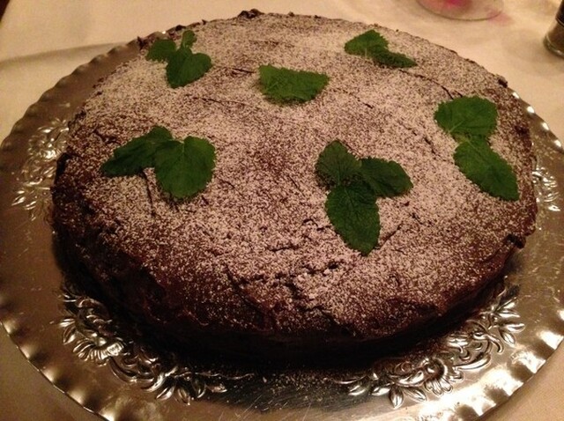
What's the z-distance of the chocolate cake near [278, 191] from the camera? 40.9 cm
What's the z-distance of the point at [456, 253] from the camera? 40.3 cm
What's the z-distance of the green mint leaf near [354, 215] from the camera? 39.8 cm
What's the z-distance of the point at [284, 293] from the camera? 38.5 cm
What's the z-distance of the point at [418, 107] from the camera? 45.4 cm
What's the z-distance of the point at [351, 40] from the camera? 50.3 cm
